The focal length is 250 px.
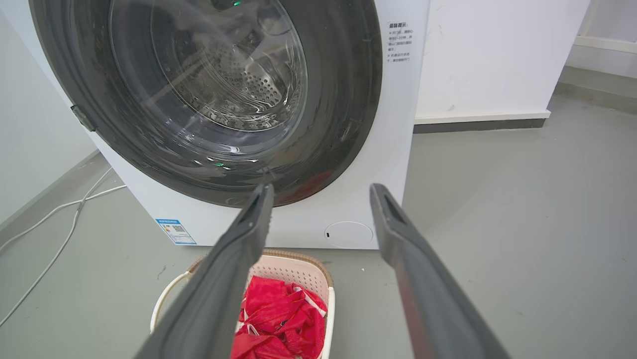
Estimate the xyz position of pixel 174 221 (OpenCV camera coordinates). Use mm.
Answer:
(-366, 116, 631)

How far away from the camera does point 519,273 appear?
0.548m

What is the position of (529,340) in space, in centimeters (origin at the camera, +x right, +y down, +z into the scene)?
(41.2, 31.9, 45.1)

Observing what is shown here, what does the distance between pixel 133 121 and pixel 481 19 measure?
100.8 centimetres

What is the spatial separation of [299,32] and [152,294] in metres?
0.719

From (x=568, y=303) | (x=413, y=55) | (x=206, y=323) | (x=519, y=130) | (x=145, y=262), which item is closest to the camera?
(x=206, y=323)

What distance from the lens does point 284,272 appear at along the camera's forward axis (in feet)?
1.744

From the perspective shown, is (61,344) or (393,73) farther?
(61,344)

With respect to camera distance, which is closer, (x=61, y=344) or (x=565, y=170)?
(x=61, y=344)

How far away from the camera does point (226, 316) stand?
69mm

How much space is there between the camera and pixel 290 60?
38.2 cm

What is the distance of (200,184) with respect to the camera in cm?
48.2

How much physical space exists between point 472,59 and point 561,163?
46.1cm

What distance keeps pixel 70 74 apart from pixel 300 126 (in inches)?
14.36

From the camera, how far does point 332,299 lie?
0.407m

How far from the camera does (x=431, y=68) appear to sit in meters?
0.891

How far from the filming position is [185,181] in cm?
48.1
